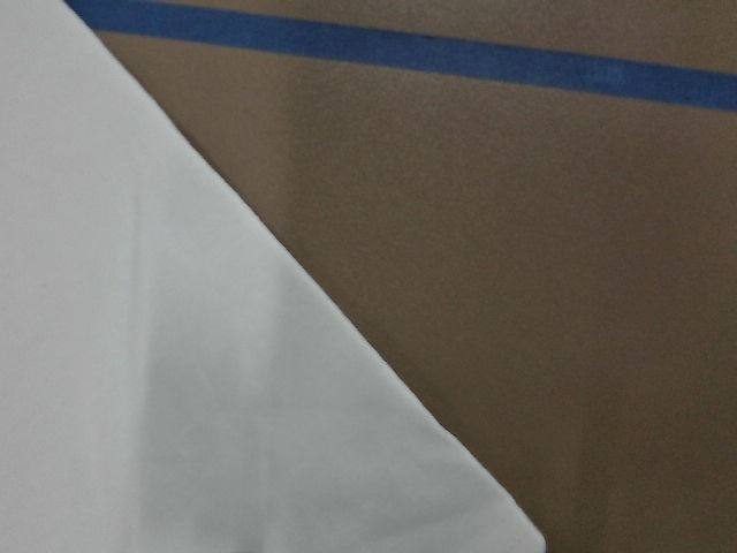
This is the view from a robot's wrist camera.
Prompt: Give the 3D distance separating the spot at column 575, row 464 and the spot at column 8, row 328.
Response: It's about 16.3 cm.

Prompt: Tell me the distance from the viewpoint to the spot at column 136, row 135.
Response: I'd say 14.9 cm.

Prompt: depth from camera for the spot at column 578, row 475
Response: Maybe 14.6 cm.

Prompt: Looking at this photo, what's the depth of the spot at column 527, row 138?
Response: It's 14.6 cm away.

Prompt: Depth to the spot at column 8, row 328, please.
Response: Estimated at 15.1 cm.

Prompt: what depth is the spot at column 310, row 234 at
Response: Close to 14.8 cm.

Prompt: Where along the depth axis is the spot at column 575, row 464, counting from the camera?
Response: About 14.6 cm from the camera.

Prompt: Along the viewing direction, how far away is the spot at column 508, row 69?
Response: Maybe 14.6 cm.

